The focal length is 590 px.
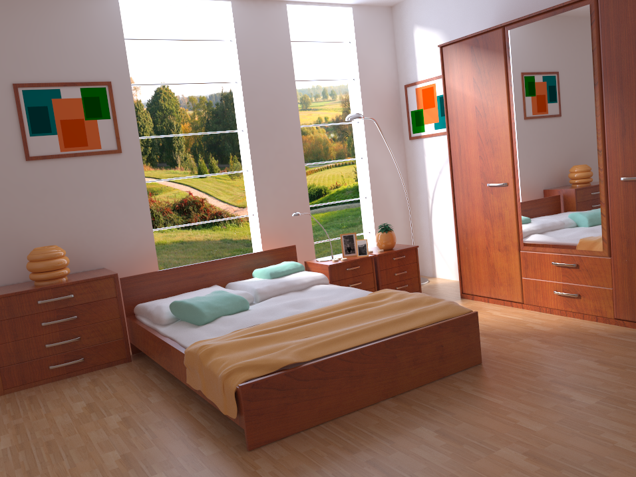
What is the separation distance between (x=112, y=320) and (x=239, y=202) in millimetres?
3251

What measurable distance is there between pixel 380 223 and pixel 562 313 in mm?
2077

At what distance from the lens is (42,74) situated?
406 centimetres

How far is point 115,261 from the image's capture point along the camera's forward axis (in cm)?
436

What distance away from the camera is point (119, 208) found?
172 inches

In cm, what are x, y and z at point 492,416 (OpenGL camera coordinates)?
(77, -79, -260)

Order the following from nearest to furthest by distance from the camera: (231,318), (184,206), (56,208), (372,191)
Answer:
(231,318)
(56,208)
(372,191)
(184,206)

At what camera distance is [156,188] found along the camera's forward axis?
6.60m

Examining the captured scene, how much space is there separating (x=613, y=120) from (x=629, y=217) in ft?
1.88

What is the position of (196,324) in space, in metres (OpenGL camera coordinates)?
(-0.74, -0.53, -3.58)

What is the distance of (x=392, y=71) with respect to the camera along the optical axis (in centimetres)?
563

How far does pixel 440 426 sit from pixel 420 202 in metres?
3.36

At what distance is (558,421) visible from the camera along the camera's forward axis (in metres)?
2.49

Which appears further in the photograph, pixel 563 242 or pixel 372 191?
pixel 372 191

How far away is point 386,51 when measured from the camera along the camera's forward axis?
559 centimetres

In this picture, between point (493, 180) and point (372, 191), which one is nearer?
point (493, 180)

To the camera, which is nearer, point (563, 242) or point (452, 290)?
point (563, 242)

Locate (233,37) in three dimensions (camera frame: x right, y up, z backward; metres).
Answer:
(-0.69, 1.64, -4.82)

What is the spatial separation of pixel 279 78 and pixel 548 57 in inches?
86.5

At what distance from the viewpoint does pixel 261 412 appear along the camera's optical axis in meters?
2.55

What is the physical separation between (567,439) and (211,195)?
17.2ft

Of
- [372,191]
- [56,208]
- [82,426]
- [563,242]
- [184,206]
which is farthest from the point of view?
[184,206]

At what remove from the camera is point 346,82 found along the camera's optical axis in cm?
728
